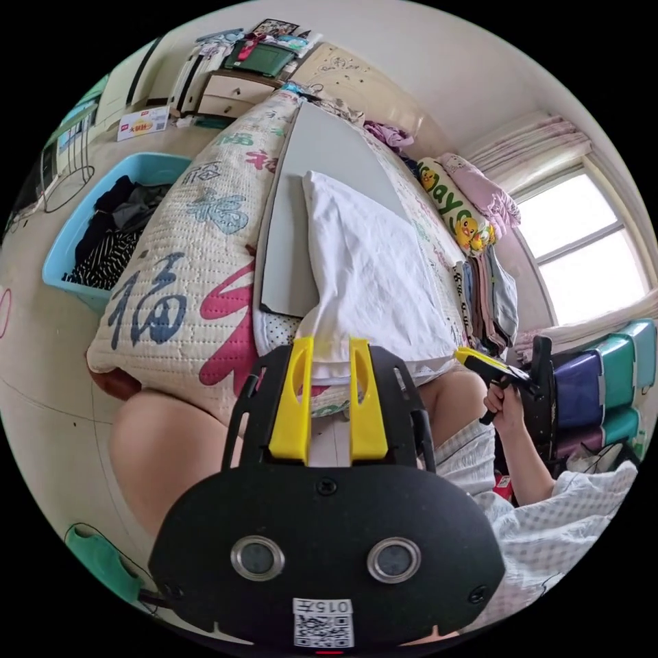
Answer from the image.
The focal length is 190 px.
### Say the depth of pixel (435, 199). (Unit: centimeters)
approx. 112.9 cm

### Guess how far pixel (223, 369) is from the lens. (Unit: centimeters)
approx. 14.7 cm

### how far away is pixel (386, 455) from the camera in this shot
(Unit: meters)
approx. 0.060 m

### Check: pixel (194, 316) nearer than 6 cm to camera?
no

